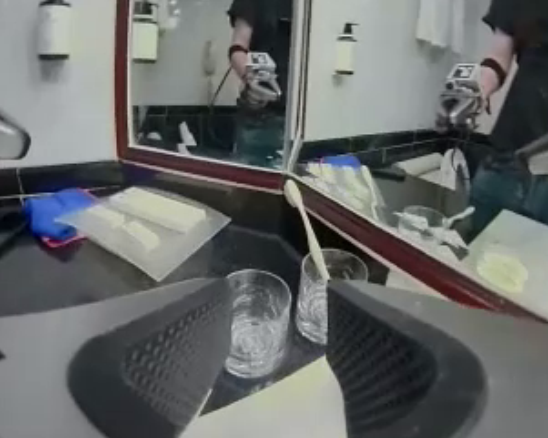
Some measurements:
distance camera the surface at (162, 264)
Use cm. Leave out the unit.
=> 39.2
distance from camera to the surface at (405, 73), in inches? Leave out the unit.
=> 38.1
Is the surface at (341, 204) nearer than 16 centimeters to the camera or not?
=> no
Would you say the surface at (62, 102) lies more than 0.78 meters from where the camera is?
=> no
